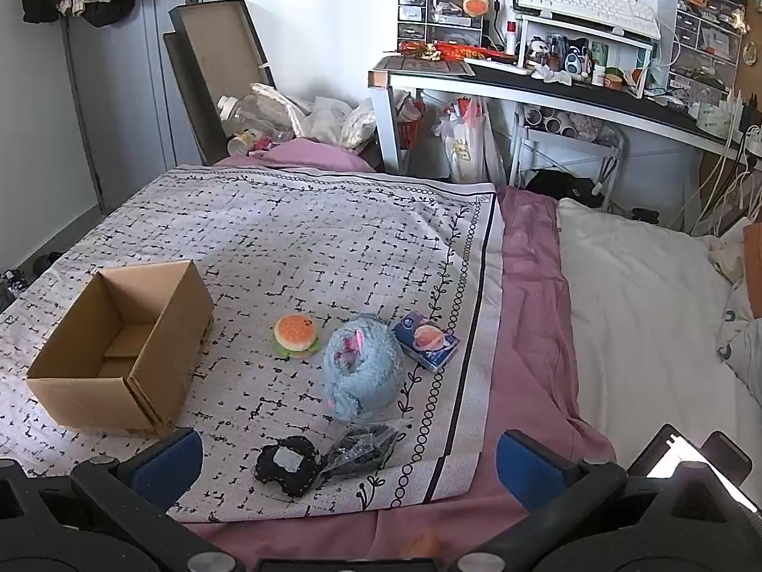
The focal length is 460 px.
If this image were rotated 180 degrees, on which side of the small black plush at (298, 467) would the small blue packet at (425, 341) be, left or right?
Left.
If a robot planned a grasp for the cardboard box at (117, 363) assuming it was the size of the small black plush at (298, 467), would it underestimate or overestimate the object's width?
Underestimate.
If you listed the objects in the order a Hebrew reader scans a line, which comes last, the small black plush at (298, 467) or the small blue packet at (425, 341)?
The small black plush.
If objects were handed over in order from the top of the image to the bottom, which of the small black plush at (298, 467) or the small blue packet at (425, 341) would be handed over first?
The small blue packet.
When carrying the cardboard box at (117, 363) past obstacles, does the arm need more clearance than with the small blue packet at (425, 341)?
Yes.
